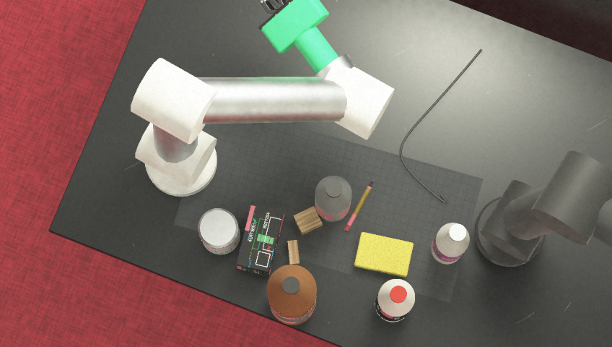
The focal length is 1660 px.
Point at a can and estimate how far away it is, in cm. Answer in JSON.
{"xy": [219, 231], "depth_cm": 304.3}
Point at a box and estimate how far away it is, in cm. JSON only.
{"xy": [260, 238], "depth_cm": 307.6}
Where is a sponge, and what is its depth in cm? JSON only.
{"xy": [383, 254], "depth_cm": 312.1}
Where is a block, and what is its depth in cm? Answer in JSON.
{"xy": [293, 252], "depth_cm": 312.4}
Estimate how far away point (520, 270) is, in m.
3.14
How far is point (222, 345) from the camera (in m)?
3.94
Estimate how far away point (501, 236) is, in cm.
294.3
